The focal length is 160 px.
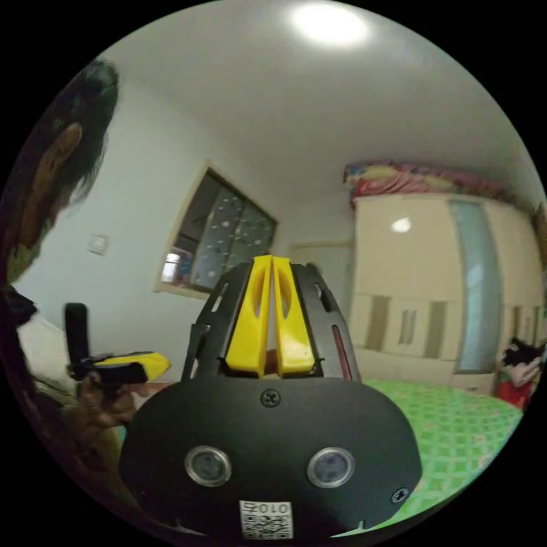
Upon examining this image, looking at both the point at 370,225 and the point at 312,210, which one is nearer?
the point at 370,225

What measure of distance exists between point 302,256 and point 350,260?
2.548 feet

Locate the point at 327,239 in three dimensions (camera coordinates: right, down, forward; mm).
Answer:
(788, -573, 2175)

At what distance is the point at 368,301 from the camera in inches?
44.54

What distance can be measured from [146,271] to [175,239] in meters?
0.471

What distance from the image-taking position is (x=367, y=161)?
136.5 cm

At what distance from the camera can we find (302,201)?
266.6 centimetres

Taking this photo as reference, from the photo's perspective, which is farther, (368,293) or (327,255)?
(327,255)

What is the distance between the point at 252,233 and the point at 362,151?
72.31 inches

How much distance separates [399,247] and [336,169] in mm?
1382

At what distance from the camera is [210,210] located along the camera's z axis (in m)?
1.765

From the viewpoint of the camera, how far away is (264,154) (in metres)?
1.802

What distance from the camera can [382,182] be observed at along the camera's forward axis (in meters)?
1.176

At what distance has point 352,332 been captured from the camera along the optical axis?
115.4 centimetres

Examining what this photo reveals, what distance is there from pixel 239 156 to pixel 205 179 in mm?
682

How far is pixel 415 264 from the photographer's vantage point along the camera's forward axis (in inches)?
36.44

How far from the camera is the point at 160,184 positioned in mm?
1244

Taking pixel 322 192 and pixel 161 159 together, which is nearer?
pixel 161 159

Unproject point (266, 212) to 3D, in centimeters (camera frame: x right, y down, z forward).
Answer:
(-11.6, -106.5, 241.3)

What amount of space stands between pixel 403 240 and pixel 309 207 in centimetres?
183.3

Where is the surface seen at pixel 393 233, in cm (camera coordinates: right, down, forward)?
(100.8, -38.0, 107.5)
